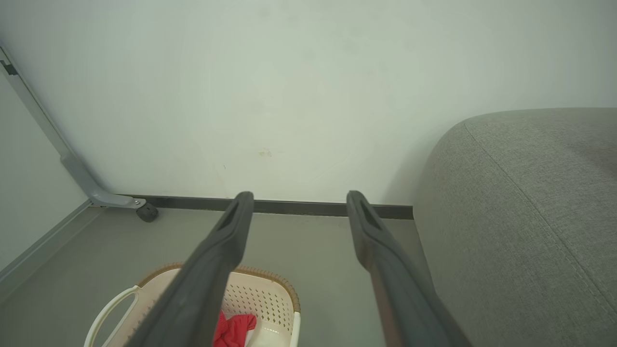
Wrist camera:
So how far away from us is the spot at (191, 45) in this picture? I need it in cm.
About 45.8 cm.
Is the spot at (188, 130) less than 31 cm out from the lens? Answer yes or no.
No.
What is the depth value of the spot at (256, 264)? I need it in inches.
About 22.5 in.
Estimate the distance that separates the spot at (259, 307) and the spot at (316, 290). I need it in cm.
About 12.8 cm.
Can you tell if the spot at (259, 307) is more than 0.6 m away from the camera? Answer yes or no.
No.
